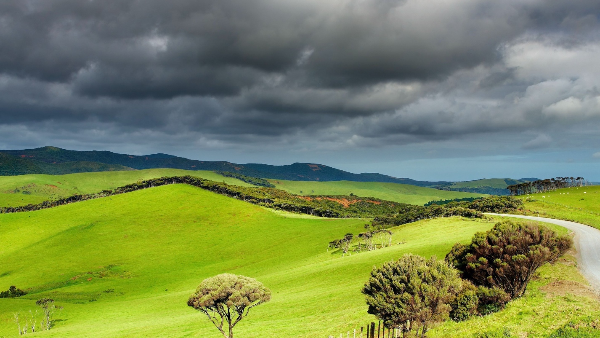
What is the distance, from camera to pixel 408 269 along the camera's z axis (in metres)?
30.1

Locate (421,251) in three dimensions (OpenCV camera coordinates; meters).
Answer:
(21.46, 14.70, 65.66)

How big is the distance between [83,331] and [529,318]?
228ft

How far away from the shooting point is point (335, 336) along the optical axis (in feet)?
112

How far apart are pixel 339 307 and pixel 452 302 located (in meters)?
16.6

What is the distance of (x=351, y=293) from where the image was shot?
52.2m

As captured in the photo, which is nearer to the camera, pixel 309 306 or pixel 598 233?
pixel 309 306

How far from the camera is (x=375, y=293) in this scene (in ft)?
99.2

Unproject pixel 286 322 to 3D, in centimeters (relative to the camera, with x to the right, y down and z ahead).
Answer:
(-172, 1901, 4578)

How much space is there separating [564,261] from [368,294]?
118ft

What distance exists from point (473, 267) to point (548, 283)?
764cm

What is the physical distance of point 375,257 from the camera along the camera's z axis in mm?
72422

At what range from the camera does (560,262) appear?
50.2 m

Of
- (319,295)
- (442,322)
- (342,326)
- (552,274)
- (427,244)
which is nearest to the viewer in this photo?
(442,322)

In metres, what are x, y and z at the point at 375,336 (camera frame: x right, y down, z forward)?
(7.00, 15.54, 34.63)

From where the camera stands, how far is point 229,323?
130ft

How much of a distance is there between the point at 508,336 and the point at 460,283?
738 cm

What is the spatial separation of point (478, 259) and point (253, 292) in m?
24.8

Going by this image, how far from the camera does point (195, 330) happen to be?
52329 millimetres

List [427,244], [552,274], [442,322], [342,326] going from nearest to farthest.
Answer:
[442,322] < [342,326] < [552,274] < [427,244]

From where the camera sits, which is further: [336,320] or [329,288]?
[329,288]

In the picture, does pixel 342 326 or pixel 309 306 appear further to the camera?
pixel 309 306

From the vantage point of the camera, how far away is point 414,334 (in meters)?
29.1
